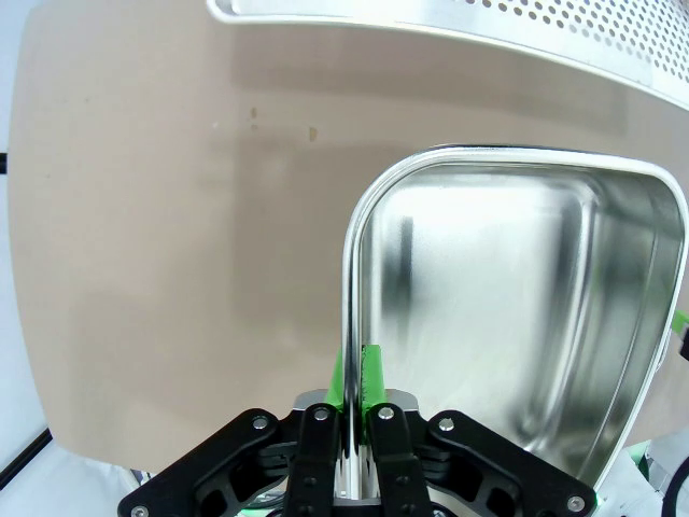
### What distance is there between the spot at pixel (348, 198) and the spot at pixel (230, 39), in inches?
7.7 inches

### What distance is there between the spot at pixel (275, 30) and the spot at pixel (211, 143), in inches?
4.9 inches

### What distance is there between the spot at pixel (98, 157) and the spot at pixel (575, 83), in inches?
20.2 inches

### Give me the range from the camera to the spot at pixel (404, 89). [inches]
13.4 inches

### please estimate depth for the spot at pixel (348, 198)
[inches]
14.1 inches

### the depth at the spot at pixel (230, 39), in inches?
12.7 inches

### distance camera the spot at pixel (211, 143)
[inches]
13.5 inches

